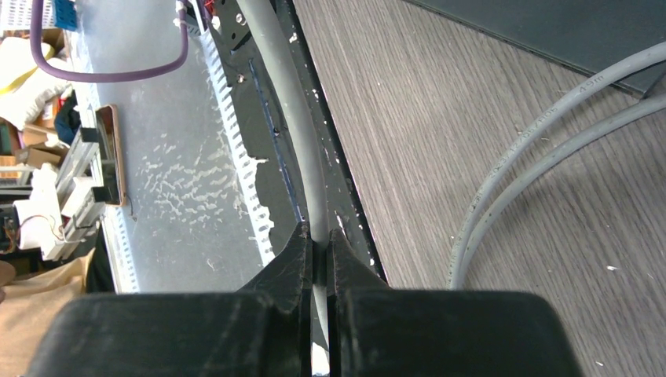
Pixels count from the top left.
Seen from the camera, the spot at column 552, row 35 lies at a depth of 15.0 cm.
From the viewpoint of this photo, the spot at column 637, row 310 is 15.7 cm away.
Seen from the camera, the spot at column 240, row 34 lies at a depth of 31.7 cm.
